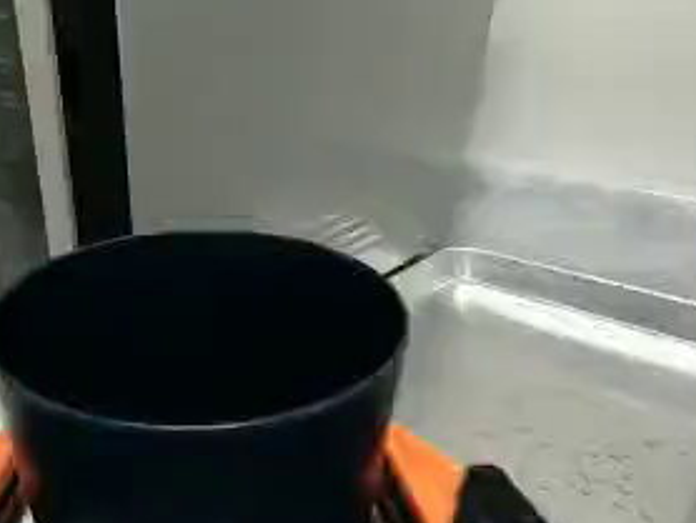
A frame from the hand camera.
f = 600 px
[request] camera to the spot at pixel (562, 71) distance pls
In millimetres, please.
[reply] 534 millimetres.
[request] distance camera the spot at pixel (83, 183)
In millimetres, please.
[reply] 221 millimetres.
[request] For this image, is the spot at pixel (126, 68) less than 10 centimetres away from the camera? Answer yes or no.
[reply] No.
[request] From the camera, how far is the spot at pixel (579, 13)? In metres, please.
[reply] 0.516 metres.
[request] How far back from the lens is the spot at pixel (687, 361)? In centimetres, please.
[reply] 44.3 centimetres.
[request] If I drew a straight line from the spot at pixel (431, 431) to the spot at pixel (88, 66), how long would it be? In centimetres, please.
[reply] 25.6 centimetres.
